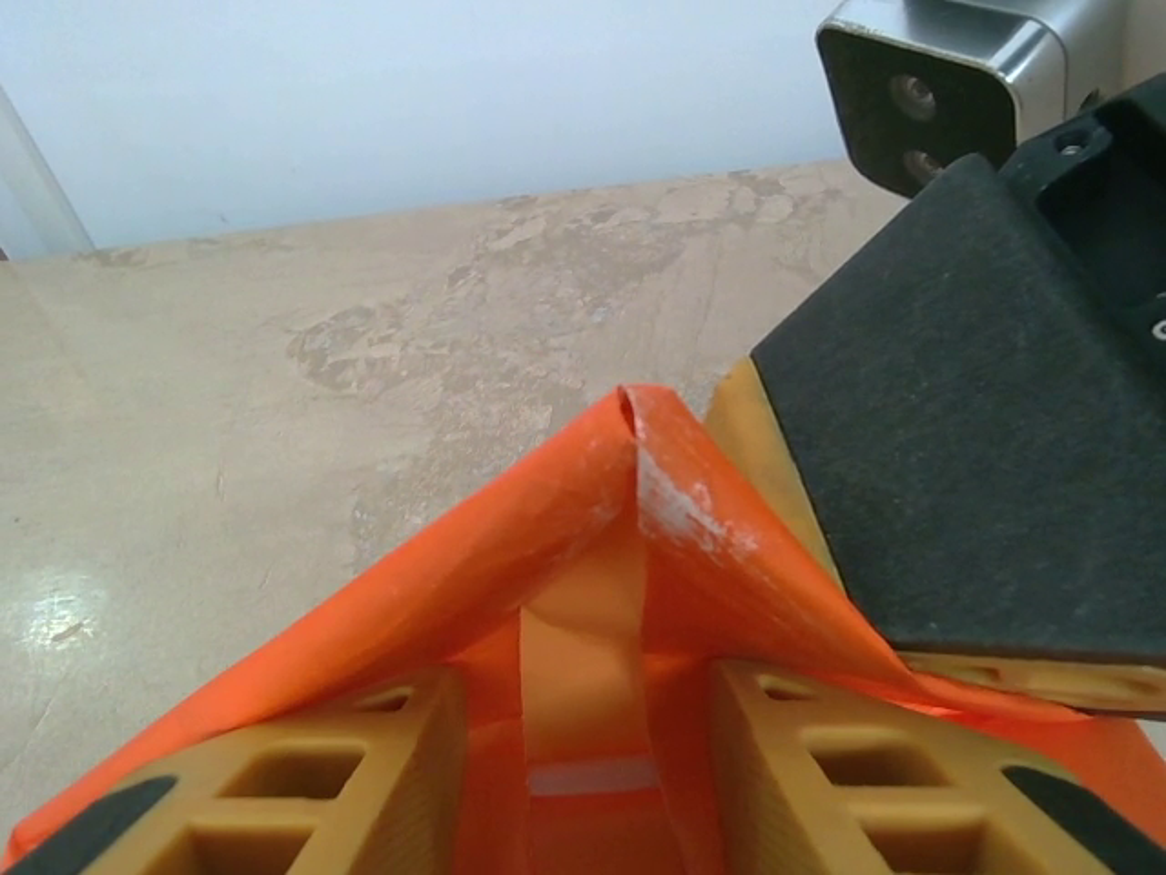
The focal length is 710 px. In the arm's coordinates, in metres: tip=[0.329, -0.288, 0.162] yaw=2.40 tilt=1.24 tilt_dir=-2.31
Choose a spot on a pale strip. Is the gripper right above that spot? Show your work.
Pale strip: pixel (593, 779)
Spot straight below the gripper: (581, 692)
Error right in the picture ≈ 0.001 m
Error up in the picture ≈ -0.007 m
Picture right, in the arm's axes = (cos(yaw), sin(yaw)) = (cos(2.40), sin(2.40)) = (-0.737, 0.675)
Picture up, in the arm's axes = (-sin(yaw), cos(yaw)) = (-0.675, -0.737)
Move = error right × picture right + error up × picture up = 0.001 × (-0.737, 0.675) + (-0.007) × (-0.675, -0.737) = (0.004, 0.006) m
Goal = tip + move = (0.329, -0.288) + (0.004, 0.006) = (0.333, -0.282) m
Length of the move = √(0.004² + 0.006²) = 0.007 m
Lined up (within 0.02 m)? 0.007 < 0.02, so yes
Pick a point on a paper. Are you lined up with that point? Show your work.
Paper: pixel (438, 602)
Spot straight below the gripper: (581, 692)
Error right in the picture ≈ -0.016 m
Error up in the picture ≈ 0.001 m
Picture right, in the arm's axes = (cos(yaw), sin(yaw)) = (cos(2.40), sin(2.40)) = (-0.737, 0.675)
Picture up, in the arm's axes = (-sin(yaw), cos(yaw)) = (-0.675, -0.737)
Move = error right × picture right + error up × picture up = -0.016 × (-0.737, 0.675) + 0.001 × (-0.675, -0.737) = (0.011, -0.012) m
Goal = tip + move = (0.329, -0.288) + (0.011, -0.012) = (0.340, -0.300) m
Length of the move = √(0.011² + (-0.012)²) = 0.016 m
Lined up (within 0.02 m)? 0.016 < 0.02, so yes
